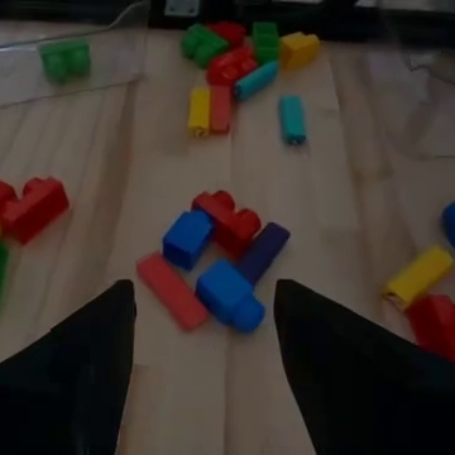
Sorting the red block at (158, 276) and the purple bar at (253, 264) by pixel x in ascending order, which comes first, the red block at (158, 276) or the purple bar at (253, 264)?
the red block
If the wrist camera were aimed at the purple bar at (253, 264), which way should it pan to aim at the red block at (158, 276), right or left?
left
